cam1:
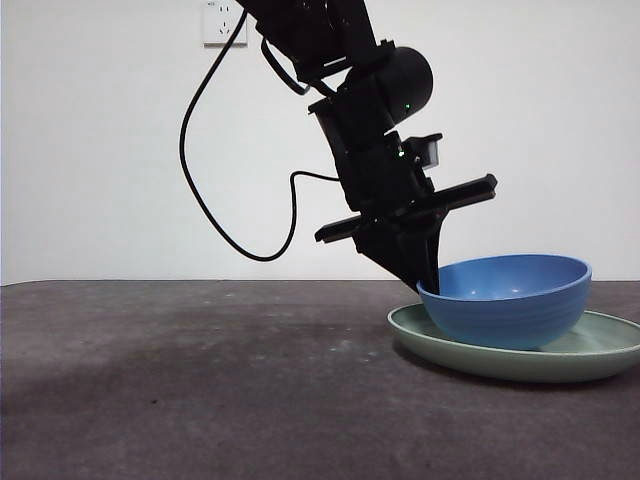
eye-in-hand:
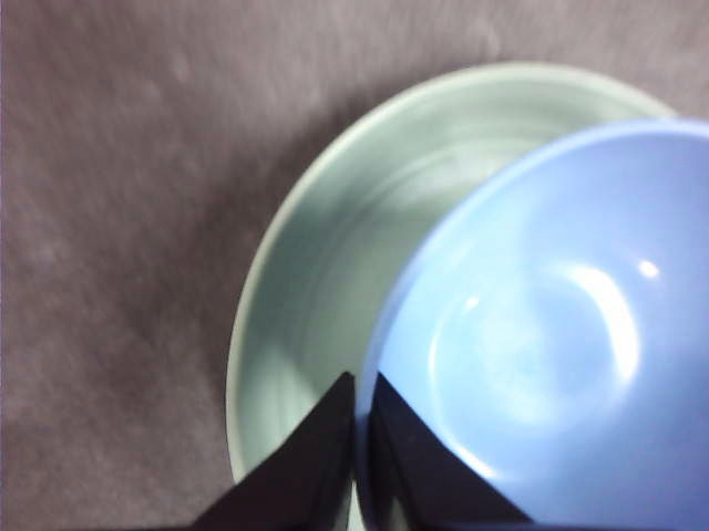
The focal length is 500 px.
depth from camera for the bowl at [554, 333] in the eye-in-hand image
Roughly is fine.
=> ~164mm
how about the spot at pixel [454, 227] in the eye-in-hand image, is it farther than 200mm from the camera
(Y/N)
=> N
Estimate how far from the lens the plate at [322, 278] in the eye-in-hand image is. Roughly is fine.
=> ~160mm
